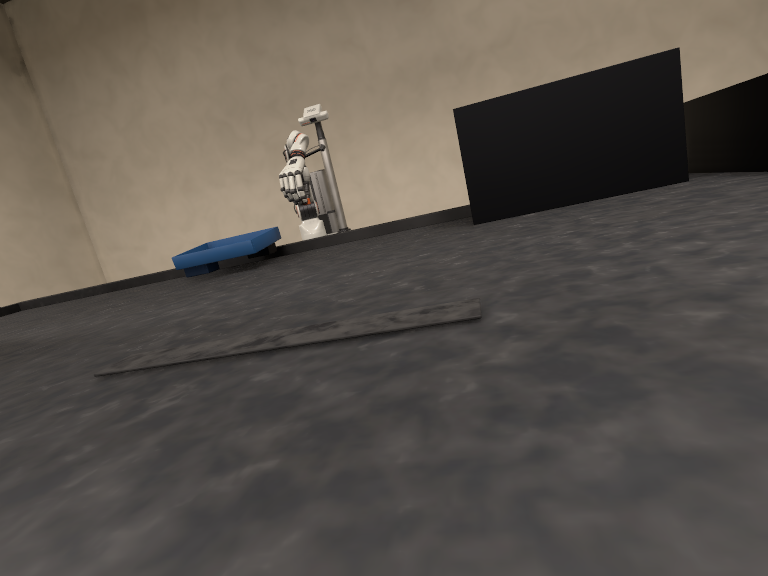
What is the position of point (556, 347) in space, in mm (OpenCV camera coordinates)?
(163, 56, 395)

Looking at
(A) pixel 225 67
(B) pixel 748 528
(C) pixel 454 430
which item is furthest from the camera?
(A) pixel 225 67

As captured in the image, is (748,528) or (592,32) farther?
(592,32)

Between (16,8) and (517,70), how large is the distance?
21.564 feet

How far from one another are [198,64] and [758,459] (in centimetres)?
638.3

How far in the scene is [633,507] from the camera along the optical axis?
20.4 centimetres

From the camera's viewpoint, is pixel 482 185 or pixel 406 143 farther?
pixel 406 143

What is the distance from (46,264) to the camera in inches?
219.10

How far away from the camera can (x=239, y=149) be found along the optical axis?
547.1 centimetres

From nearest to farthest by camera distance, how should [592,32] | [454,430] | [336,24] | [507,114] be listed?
[454,430]
[507,114]
[592,32]
[336,24]

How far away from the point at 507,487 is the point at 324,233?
7.760 feet

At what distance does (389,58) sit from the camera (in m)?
4.851

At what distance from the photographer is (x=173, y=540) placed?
0.255 m

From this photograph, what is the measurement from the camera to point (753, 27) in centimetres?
414.2

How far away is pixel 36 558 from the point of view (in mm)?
268

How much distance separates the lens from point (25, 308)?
8.333ft

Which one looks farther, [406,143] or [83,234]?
[83,234]

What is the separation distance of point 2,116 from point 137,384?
6.978 m

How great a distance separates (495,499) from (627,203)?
1213mm

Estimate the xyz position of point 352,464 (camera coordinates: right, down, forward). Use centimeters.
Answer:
(-2.2, 12.2, 28.9)

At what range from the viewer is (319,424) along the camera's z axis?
1.162 feet

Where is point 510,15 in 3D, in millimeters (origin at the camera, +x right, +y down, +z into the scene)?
(1363, -2935, 4513)

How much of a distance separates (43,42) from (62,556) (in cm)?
773.6
